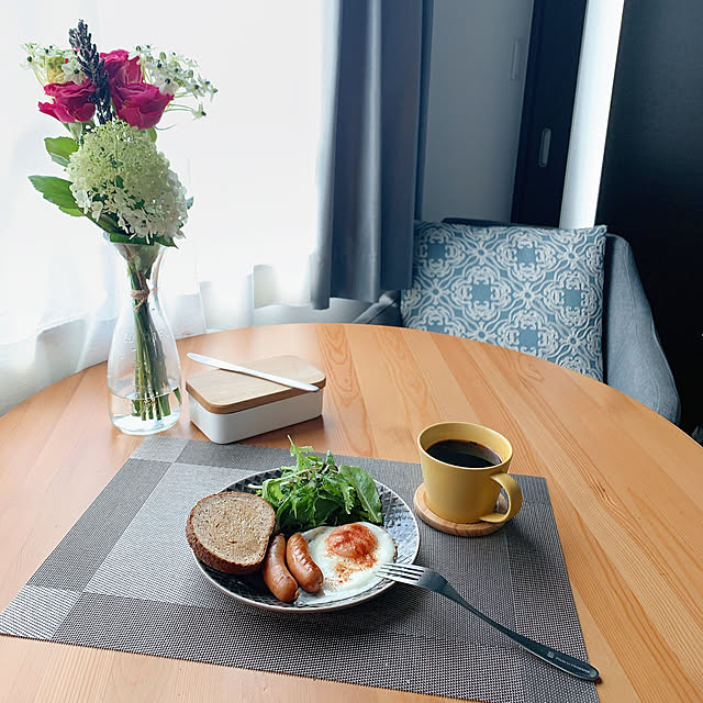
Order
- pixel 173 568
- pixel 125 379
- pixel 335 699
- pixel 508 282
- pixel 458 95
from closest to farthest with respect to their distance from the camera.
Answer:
pixel 335 699 → pixel 173 568 → pixel 125 379 → pixel 508 282 → pixel 458 95

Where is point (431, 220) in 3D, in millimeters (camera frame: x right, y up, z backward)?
(291, 480, -2328)

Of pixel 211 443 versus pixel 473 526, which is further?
pixel 211 443

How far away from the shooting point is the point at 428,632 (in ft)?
2.13

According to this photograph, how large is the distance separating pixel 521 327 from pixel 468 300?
16 centimetres

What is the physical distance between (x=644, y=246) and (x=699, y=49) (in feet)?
1.84

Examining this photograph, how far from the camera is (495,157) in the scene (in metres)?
2.28

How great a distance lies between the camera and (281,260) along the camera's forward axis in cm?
186

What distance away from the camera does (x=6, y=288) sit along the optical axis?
1374 mm

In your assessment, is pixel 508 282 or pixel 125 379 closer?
pixel 125 379

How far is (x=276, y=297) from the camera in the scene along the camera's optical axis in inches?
74.4

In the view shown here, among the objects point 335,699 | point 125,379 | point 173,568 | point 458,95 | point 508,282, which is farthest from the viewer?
point 458,95

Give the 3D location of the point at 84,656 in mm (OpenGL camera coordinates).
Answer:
(-257, -293, -612)

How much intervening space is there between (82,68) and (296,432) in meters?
0.60

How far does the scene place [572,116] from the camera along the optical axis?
222 centimetres

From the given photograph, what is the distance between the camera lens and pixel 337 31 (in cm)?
163

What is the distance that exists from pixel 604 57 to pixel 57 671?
214 centimetres

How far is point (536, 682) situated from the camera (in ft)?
1.96

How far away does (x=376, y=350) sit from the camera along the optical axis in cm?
138

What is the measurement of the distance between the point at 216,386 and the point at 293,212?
92 centimetres

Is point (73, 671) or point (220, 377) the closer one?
point (73, 671)

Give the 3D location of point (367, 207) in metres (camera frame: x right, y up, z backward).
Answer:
(0.05, 0.41, -1.81)

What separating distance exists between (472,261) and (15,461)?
4.16ft
